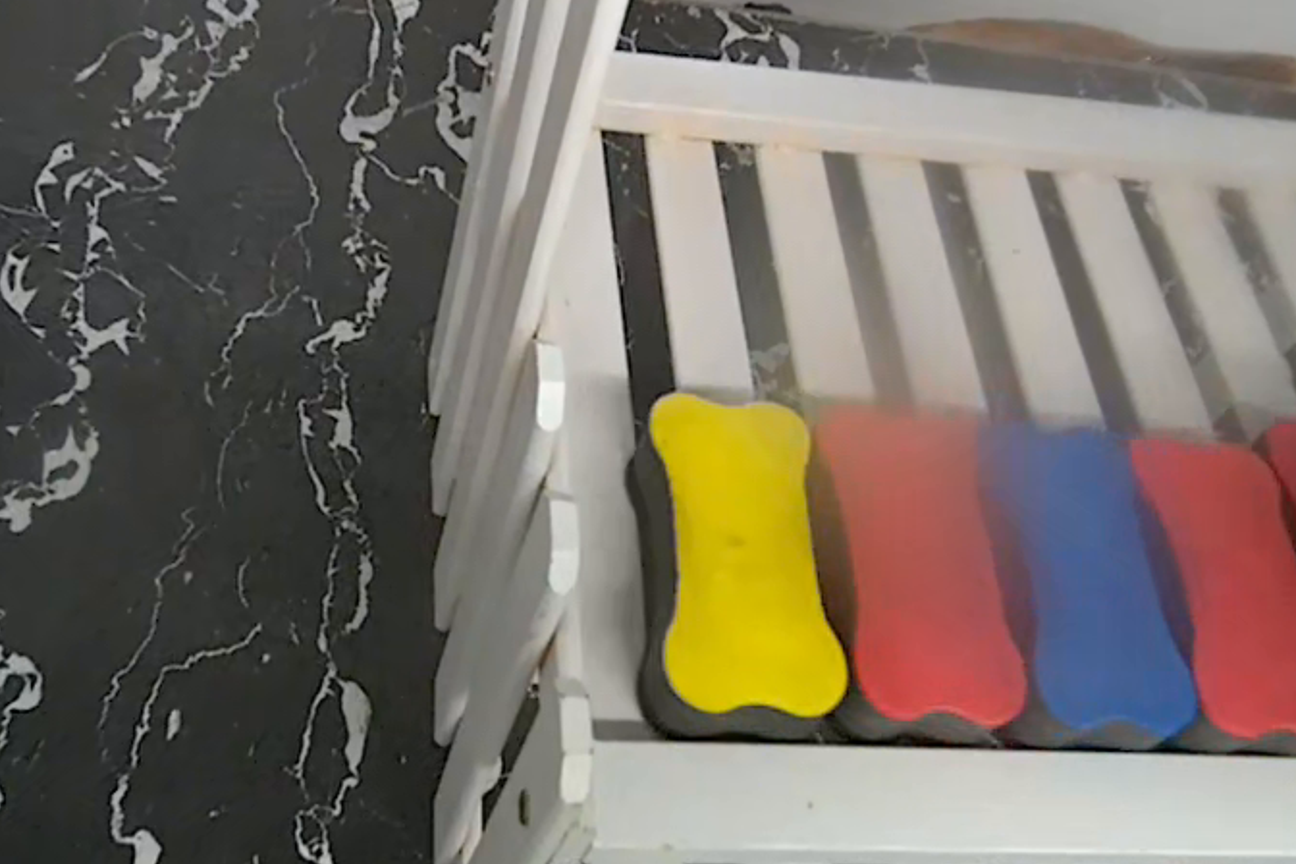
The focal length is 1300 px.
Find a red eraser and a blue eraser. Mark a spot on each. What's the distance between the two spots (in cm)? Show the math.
Red eraser: at (1256, 627), depth ≈ 27.8 cm
Blue eraser: at (1113, 683), depth ≈ 26.7 cm
Offset across the image ≈ 3.8 cm
Depth offset = 27.8 - 26.7 = 1.1 cm
Straight-line distance = sqrt(offset across the image^2 + depth offset^2) = sqrt(3.8^2 + 1.1^2) = 4.0 cm
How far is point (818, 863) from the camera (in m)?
0.253
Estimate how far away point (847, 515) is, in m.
0.278
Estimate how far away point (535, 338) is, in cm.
28.6
